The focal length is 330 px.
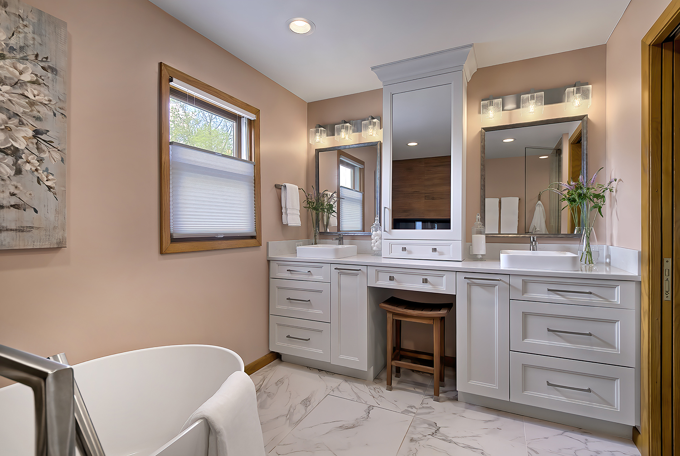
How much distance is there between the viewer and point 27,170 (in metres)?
1.40

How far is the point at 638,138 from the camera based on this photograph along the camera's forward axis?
1767 millimetres

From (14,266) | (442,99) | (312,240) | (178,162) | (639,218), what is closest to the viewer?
(14,266)

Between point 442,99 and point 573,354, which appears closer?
point 573,354

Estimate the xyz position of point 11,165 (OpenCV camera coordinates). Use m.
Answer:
(-1.33, -0.25, 1.35)

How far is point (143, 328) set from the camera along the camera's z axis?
6.15ft

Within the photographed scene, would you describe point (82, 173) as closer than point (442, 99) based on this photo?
Yes

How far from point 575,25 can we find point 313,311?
2.67 meters

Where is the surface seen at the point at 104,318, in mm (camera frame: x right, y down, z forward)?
(-1196, 459, 1691)

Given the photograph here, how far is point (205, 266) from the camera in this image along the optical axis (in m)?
2.27

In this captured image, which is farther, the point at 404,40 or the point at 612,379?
the point at 404,40

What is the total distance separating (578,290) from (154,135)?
2.59m

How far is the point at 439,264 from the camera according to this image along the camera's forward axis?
7.48 feet

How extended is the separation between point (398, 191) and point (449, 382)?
1532mm

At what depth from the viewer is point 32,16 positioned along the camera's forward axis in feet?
4.66

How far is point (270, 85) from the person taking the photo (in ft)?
9.61

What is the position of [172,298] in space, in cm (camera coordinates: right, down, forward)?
(-103, 43, 204)

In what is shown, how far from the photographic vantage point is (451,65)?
2.51 m

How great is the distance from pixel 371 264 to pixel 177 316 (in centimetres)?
133

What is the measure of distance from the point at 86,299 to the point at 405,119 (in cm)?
243

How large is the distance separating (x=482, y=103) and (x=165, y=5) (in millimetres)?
2305

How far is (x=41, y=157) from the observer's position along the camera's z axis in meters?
1.44

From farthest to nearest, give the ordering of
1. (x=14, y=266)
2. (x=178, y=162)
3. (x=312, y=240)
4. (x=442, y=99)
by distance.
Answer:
(x=312, y=240) > (x=442, y=99) > (x=178, y=162) > (x=14, y=266)
